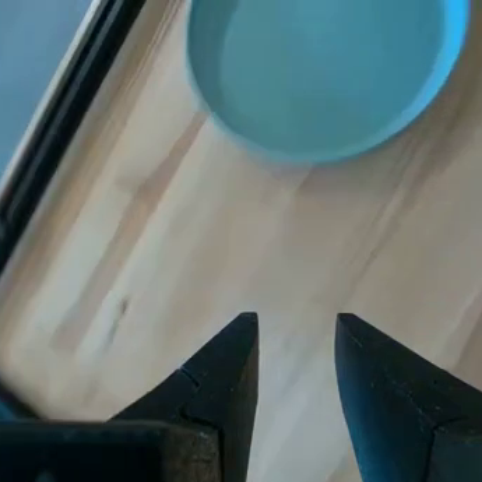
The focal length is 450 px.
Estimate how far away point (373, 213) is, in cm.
30.4
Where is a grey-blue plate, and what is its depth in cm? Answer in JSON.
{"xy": [322, 70], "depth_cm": 31.5}
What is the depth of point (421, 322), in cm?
29.4
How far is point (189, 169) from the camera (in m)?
0.341
